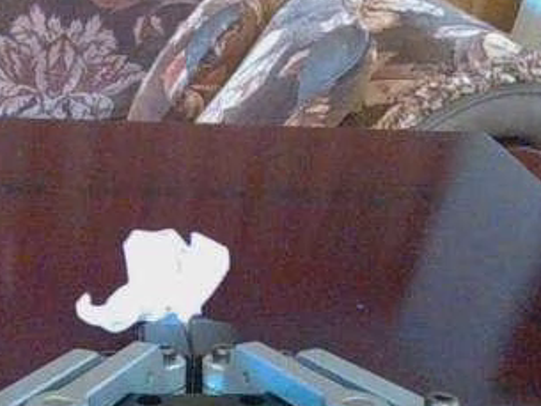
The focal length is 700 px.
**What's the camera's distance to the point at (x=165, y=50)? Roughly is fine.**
About 1.00m.

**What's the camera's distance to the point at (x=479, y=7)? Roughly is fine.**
About 2.35m.

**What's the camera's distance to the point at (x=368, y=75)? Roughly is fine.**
About 0.76m.

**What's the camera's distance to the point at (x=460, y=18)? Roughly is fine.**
About 0.97m.

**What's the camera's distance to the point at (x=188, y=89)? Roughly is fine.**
About 0.90m.

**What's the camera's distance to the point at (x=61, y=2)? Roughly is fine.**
About 1.15m.

